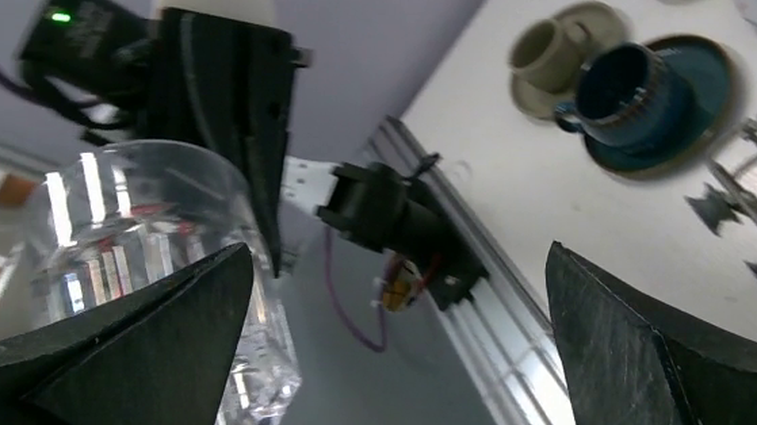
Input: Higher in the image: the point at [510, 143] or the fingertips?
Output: the point at [510, 143]
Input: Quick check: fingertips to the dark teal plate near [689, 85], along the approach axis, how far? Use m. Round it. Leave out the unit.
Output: 0.28
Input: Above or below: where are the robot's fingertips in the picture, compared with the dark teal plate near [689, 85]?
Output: below
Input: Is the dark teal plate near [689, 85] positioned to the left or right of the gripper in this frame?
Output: right
